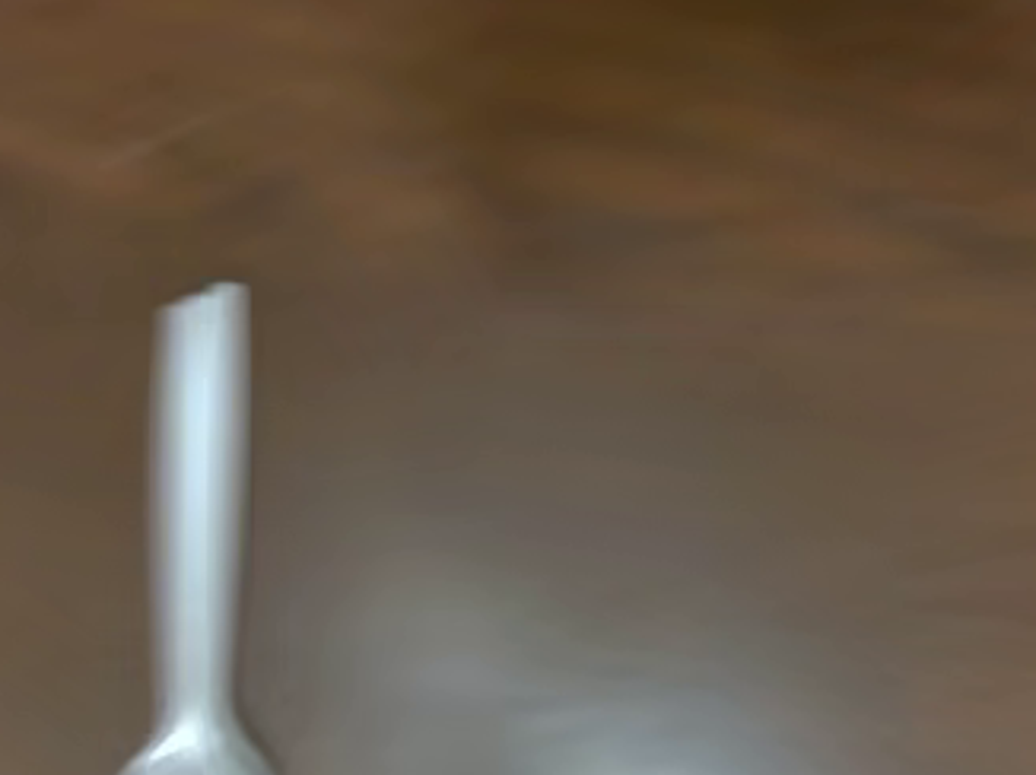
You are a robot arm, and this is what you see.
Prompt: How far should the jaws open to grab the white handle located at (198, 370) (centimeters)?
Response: approx. 2.1 centimeters

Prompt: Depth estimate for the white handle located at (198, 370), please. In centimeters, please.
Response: approx. 23.6 centimeters

